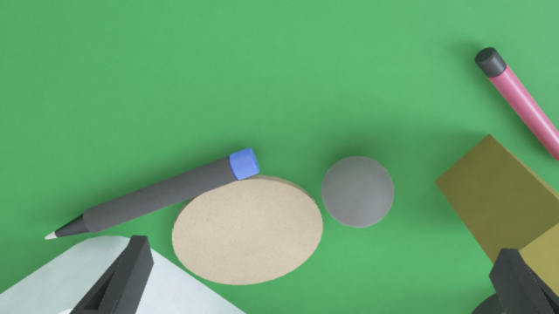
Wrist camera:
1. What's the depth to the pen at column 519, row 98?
218 millimeters.
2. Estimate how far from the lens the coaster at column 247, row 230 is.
255 millimeters.
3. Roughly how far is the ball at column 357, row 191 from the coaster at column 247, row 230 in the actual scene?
82 millimeters.
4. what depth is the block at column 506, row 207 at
214 millimeters.
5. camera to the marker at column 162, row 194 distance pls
216 millimeters.
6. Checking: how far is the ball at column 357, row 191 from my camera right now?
207 millimeters.
